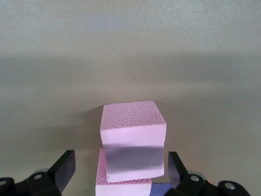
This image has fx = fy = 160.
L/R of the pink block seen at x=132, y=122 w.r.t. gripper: right
